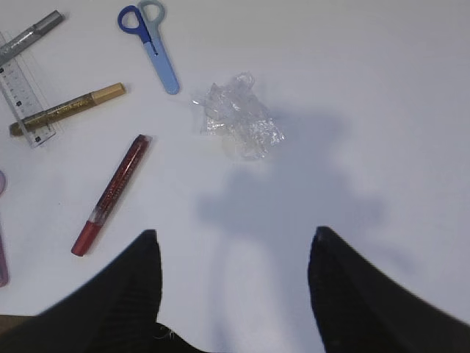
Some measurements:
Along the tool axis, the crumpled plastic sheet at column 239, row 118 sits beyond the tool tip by 24.9 centimetres.
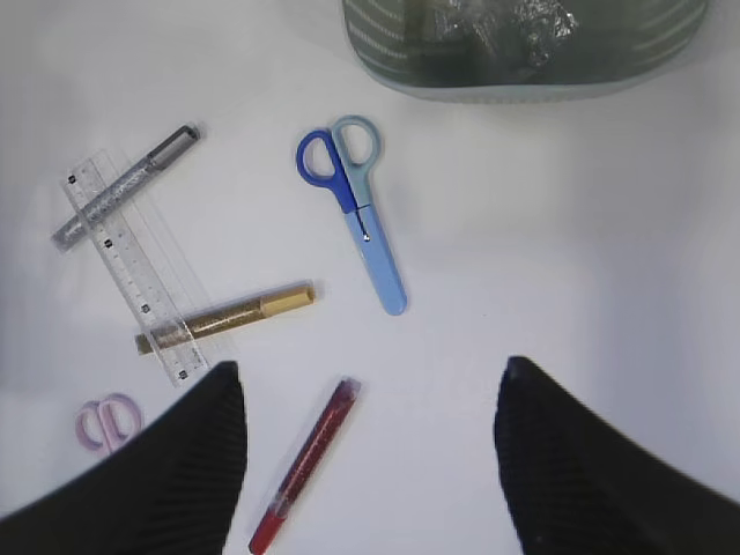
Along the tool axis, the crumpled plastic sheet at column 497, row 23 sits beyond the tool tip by 22.8 centimetres.
